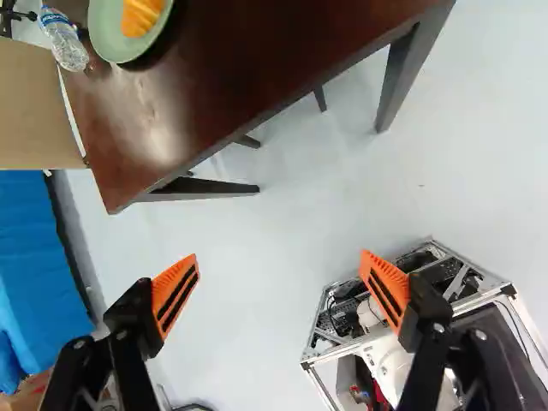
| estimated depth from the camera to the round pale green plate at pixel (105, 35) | 42.5 cm. |
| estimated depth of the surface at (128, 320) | 10.4 cm. |
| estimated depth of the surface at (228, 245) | 123.6 cm. |
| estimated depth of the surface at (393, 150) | 90.2 cm. |
